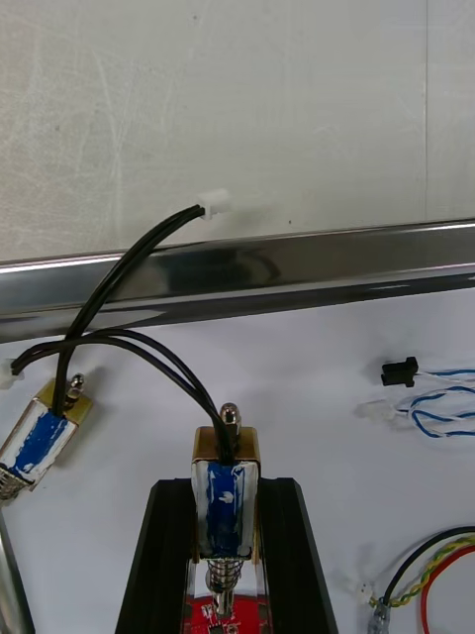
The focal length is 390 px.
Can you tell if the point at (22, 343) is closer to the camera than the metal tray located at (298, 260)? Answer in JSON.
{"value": false}
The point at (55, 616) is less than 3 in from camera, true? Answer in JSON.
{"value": false}
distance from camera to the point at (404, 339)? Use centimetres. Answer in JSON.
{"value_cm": 13.2}
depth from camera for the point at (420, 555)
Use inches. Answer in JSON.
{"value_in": 6.0}
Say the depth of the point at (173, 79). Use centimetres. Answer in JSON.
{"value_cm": 11.0}
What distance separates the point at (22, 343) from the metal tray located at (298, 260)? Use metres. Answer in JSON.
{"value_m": 0.087}
